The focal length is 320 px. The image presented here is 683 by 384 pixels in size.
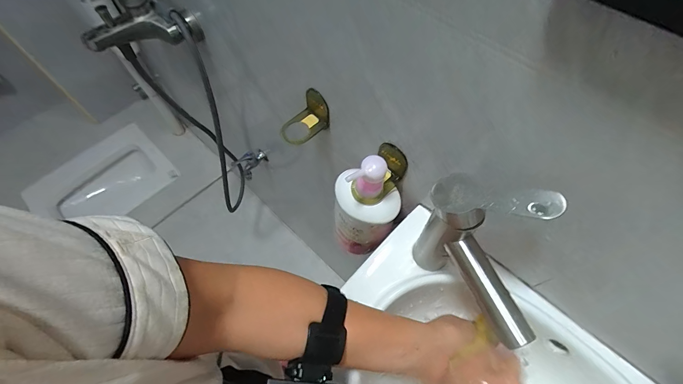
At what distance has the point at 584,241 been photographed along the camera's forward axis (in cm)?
28.4

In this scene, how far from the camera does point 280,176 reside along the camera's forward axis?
1.207 m

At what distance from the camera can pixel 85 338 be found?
159mm

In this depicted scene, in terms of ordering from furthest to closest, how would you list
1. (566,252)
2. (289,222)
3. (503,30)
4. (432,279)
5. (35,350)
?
(289,222) → (432,279) → (566,252) → (503,30) → (35,350)

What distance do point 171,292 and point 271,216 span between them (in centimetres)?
125.7

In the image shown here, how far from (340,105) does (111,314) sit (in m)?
0.373

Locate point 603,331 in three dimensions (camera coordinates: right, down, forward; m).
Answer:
(0.292, 0.155, 0.352)

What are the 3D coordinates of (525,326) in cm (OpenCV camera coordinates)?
(15.9, 11.6, 27.3)

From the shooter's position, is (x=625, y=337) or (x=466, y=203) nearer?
(x=466, y=203)

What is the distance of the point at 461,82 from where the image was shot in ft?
0.900

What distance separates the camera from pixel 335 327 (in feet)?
0.935

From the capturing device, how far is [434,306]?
423 mm

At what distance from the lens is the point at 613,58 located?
0.183 metres

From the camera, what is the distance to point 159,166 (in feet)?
5.331

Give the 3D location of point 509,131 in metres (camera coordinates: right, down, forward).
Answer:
(0.141, -0.051, 0.265)

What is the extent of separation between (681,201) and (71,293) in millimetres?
365

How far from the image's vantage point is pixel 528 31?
0.676 ft

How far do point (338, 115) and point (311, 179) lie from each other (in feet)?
2.165

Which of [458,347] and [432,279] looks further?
[432,279]

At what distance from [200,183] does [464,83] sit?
1482 millimetres

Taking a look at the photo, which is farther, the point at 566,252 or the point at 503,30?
the point at 566,252

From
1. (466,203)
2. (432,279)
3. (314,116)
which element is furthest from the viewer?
(314,116)

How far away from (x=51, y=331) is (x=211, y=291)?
10.1cm
